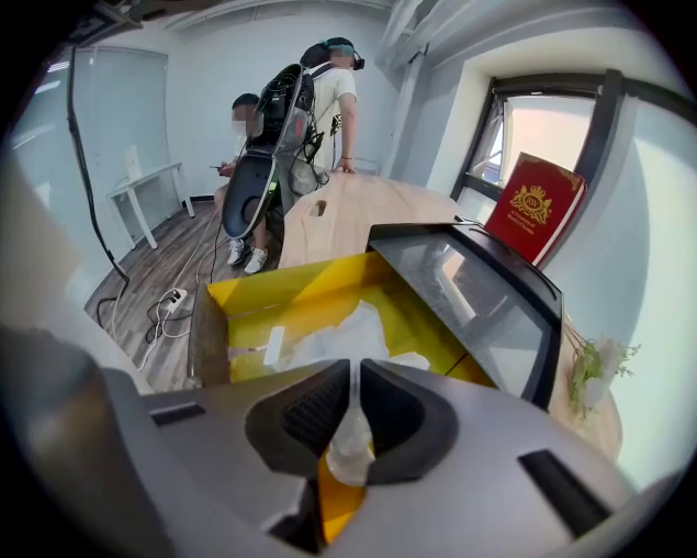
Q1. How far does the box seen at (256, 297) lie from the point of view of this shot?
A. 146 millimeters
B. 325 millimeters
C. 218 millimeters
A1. A. 146 millimeters

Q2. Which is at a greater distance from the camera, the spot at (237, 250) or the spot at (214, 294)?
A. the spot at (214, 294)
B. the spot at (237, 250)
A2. B. the spot at (237, 250)

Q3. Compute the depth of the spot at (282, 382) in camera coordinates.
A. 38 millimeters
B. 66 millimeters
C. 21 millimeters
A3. B. 66 millimeters

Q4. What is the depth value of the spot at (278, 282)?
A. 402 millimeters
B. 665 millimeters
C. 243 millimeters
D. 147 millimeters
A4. D. 147 millimeters

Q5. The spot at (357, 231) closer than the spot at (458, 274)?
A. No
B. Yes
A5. A. No

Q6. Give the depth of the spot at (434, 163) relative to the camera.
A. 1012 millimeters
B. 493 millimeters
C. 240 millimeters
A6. A. 1012 millimeters

